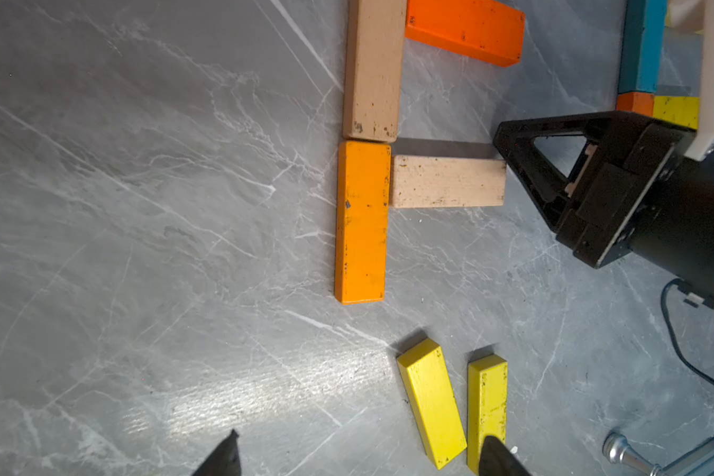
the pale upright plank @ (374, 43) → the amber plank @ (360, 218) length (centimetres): 9
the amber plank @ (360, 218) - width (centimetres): 3
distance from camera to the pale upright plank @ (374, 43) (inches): 8
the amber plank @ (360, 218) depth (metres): 0.20
